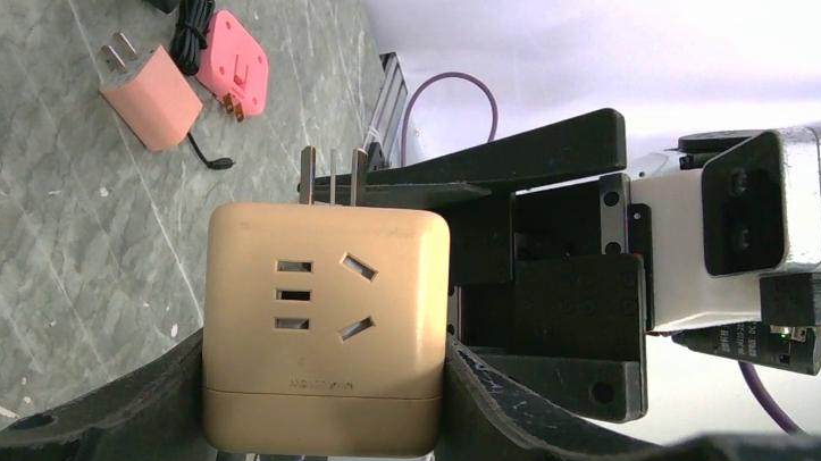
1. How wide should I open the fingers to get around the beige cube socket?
2.2in.
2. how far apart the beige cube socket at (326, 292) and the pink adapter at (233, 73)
11.4in.
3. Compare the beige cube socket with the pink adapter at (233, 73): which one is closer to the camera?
The beige cube socket.
